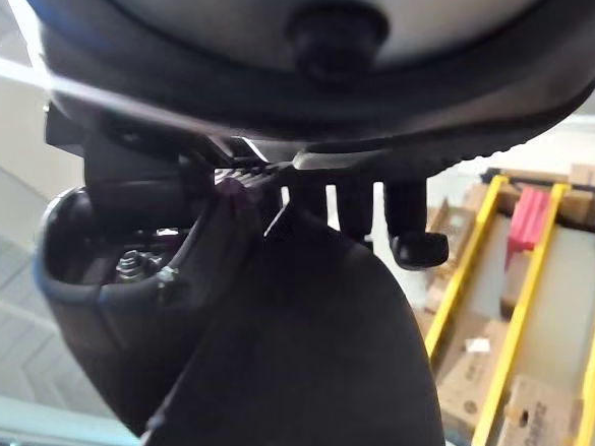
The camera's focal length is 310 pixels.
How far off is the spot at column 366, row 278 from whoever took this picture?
9.4 centimetres.
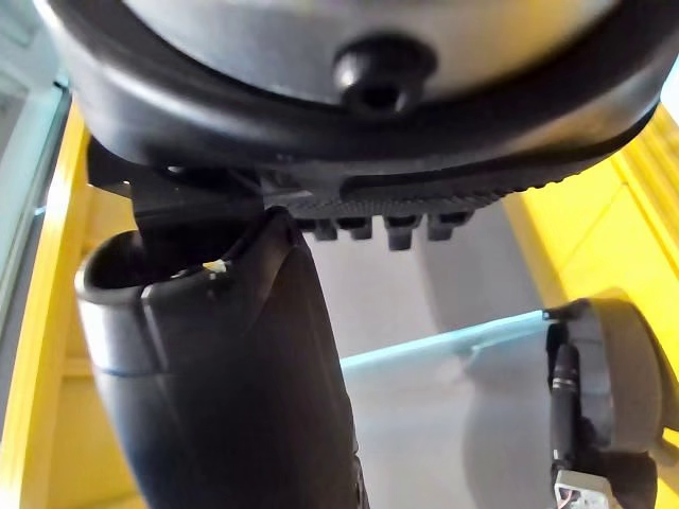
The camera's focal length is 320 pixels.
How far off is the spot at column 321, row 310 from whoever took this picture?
8.4 centimetres.
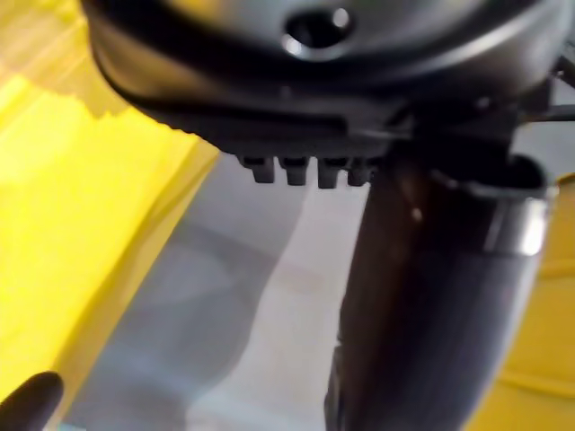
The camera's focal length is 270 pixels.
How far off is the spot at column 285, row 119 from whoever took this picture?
5.3 centimetres.
